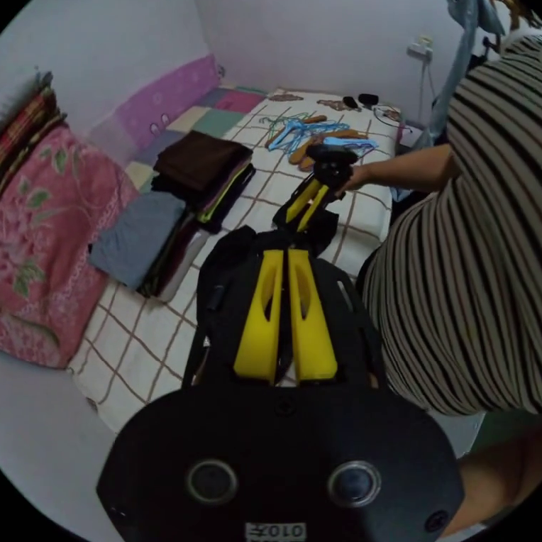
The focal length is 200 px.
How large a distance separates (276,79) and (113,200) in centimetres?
173.4

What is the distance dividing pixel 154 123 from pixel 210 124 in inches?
20.45

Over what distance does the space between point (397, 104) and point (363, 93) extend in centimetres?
29.8

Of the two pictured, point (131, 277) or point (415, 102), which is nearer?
point (131, 277)

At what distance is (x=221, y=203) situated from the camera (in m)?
0.808

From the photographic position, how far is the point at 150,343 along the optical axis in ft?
2.300

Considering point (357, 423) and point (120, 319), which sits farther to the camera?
point (120, 319)

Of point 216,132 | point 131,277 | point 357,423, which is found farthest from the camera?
point 216,132

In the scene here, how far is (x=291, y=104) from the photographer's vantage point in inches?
48.56

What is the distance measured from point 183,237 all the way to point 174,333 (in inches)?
14.55

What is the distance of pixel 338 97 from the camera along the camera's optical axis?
1.216 m

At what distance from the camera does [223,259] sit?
2.370 feet

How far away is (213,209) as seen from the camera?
78.1cm

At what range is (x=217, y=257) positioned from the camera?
0.718 metres

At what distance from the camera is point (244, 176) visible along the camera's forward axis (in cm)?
87.5

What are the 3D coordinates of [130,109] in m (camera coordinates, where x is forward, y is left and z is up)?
(0.951, 1.080, 1.179)

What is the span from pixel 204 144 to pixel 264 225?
1.478ft

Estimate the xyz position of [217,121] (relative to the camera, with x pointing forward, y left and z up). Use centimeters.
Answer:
(124.0, 43.1, 114.7)

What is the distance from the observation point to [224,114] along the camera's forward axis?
1274mm

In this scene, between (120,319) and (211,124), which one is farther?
(211,124)

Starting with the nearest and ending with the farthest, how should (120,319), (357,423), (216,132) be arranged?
(357,423)
(120,319)
(216,132)

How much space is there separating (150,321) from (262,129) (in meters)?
1.302

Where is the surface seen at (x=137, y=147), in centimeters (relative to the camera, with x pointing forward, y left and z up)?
(119.2, 109.7, 96.9)
